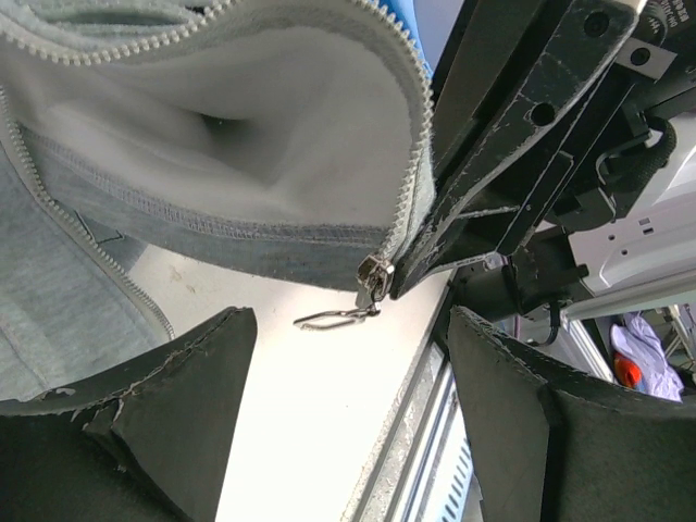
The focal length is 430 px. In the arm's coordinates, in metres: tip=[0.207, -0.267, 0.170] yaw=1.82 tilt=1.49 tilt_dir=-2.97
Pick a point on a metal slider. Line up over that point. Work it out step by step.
Metal slider: at (375, 274)
Going straight down, the gripper lands at: (348, 316)
Gap right in the image ≈ -0.011 m, ignoring height (the point only appears right of the landing spot because of the viewpoint)
Gap up in the image ≈ 0.003 m
Image right, in the arm's axes = (cos(yaw), sin(yaw)) = (cos(1.82), sin(1.82)) = (-0.247, 0.969)
Image up, in the arm's axes = (-sin(yaw), cos(yaw)) = (-0.969, -0.247)
Move = gap right × image right + gap up × image up = -0.011 × (-0.247, 0.969) + 0.003 × (-0.969, -0.247) = (0.000, -0.011) m
Goal = tip + move = (0.207, -0.267) + (0.000, -0.011) = (0.207, -0.278) m
Distance to move = √(0.000² + (-0.011)²) = 0.011 m
Already lined up (within 0.02 m)? 0.011 < 0.02, so yes
